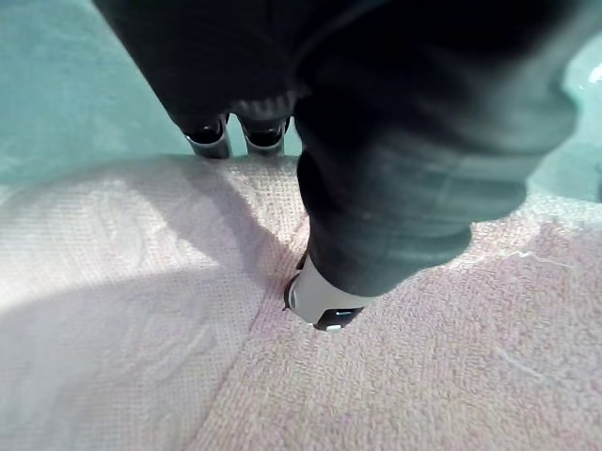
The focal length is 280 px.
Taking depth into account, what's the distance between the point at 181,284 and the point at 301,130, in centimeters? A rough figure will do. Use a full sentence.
A straight line from the point at 181,284 to the point at 301,130 would be 11 cm long.

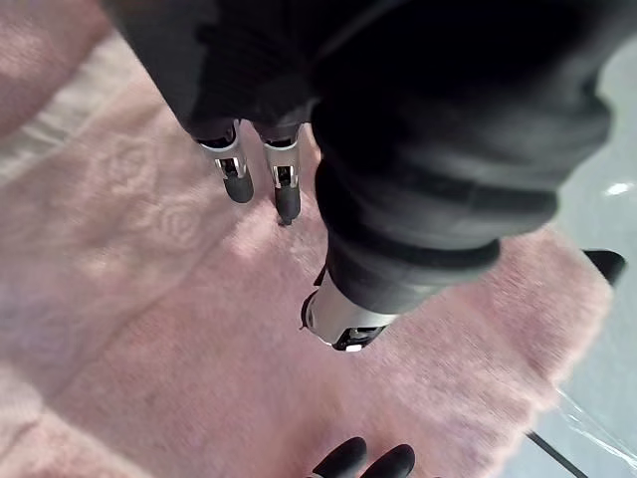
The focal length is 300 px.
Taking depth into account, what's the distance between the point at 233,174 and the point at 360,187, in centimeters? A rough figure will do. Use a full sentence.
A straight line from the point at 233,174 to the point at 360,187 would be 11 cm long.

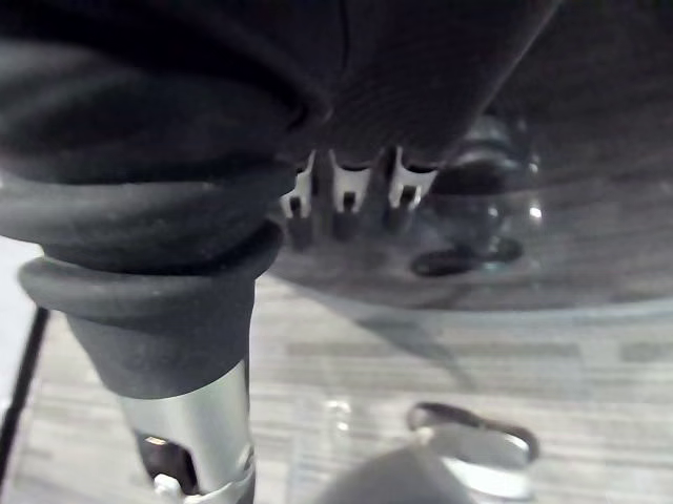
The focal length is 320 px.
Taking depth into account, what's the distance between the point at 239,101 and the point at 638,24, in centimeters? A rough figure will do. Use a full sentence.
A straight line from the point at 239,101 to the point at 638,24 would be 19 cm long.

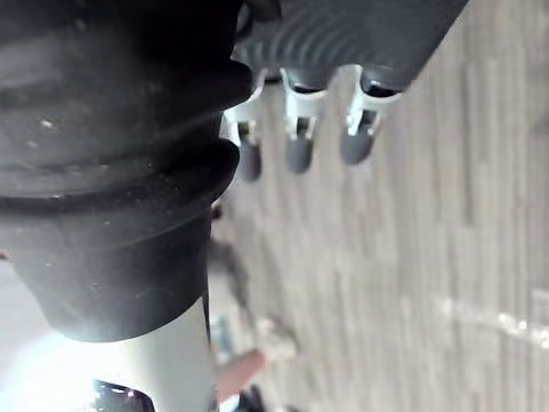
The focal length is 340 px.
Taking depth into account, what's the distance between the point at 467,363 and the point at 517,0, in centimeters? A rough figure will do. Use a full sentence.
A straight line from the point at 467,363 to the point at 517,0 would be 79 cm long.

